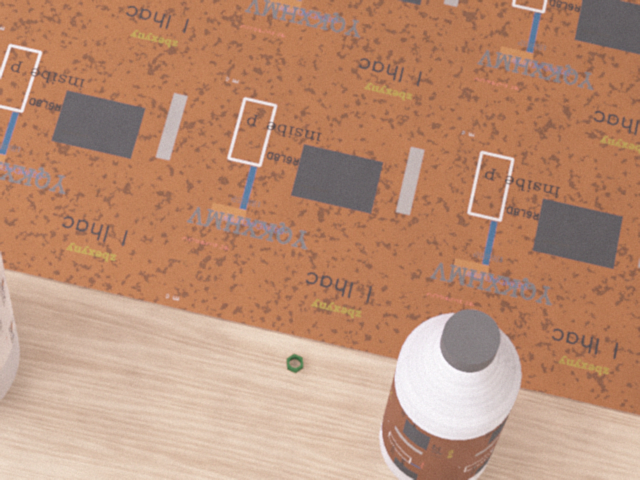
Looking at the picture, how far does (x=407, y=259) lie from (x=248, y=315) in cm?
16.9

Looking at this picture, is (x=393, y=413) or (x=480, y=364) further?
(x=393, y=413)

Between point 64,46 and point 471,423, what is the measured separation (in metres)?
1.132

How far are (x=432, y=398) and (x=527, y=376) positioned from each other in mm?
939

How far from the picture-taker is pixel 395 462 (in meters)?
1.187

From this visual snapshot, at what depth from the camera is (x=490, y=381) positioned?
3.552ft

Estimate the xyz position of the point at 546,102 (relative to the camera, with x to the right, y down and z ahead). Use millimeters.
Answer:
(233, -141, 2138)

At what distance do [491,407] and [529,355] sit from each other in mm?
939

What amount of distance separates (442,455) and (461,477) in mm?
47

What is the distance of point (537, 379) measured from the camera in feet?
6.610

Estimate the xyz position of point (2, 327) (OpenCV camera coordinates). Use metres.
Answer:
(-0.174, 0.048, 1.138)

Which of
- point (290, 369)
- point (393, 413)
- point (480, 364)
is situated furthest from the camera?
point (290, 369)

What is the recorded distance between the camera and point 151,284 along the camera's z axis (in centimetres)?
203.1

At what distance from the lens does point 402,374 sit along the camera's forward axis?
3.618 ft

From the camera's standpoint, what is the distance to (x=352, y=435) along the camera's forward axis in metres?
1.213

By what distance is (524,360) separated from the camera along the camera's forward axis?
2022 millimetres

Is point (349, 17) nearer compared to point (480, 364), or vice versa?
point (480, 364)

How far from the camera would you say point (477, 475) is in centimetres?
119.9

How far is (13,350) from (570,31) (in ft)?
3.651

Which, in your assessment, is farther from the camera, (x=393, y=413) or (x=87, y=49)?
(x=87, y=49)

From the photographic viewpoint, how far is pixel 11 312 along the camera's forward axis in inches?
45.81

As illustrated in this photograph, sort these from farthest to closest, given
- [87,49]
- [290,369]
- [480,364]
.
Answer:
[87,49]
[290,369]
[480,364]

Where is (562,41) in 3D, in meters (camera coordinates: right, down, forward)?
(0.253, -0.207, 2.168)
